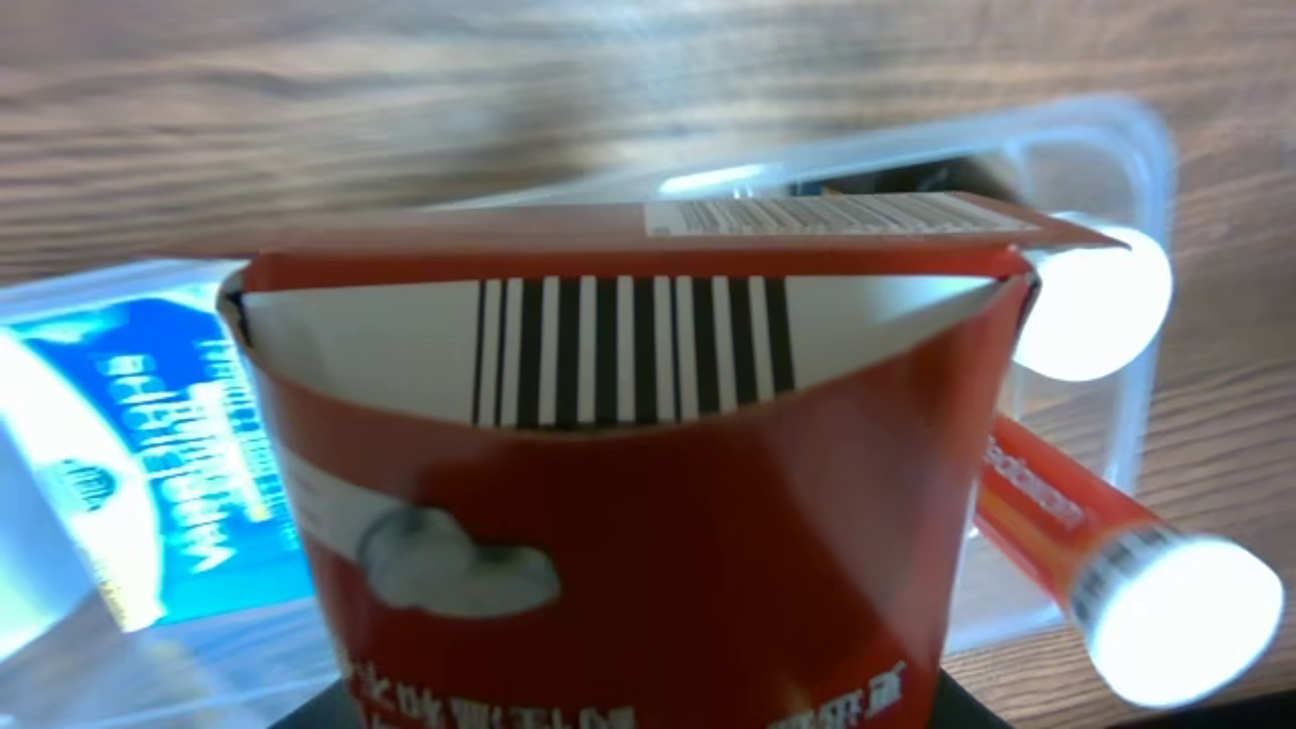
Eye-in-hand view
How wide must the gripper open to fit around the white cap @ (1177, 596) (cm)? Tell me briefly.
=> I'd estimate 3.4 cm.
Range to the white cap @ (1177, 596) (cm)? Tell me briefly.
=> Looks like 11.6 cm.
